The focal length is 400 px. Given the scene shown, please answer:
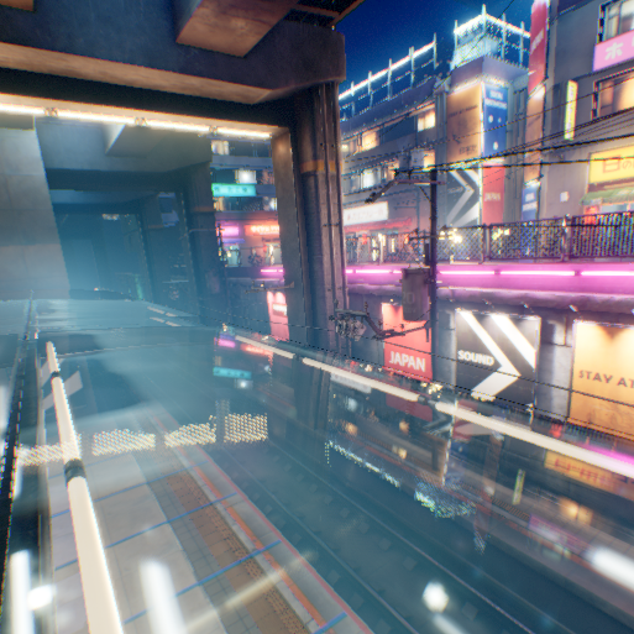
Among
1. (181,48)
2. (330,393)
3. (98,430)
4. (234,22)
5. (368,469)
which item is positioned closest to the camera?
(234,22)

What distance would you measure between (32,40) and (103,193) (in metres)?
28.1

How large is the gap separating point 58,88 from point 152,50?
2815mm

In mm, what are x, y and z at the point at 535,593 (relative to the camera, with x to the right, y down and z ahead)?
(5527, 7002, 9396)

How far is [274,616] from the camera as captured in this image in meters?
8.44

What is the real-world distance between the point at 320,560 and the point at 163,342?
886 centimetres

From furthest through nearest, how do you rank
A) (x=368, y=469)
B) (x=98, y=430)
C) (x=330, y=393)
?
(x=98, y=430), (x=330, y=393), (x=368, y=469)

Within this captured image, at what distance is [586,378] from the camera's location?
9.95 metres

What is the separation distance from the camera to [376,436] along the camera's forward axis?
1649 cm

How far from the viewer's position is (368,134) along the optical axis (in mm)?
36132

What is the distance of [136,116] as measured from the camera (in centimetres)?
1314

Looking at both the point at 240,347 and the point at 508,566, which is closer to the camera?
the point at 508,566

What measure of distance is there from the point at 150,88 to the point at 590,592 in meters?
17.8

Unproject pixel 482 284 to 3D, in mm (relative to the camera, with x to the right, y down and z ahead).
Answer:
(5496, -1007, 13138)

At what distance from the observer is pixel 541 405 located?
11.7 m

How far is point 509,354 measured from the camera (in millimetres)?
11589

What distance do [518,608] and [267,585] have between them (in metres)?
6.50

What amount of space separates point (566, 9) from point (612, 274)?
55.1 feet

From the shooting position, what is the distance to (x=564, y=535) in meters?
10.1

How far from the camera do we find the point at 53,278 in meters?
19.1

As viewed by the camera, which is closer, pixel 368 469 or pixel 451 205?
pixel 368 469

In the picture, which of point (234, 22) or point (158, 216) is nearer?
point (234, 22)

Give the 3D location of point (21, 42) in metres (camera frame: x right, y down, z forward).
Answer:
(-6.90, -6.36, 9.86)
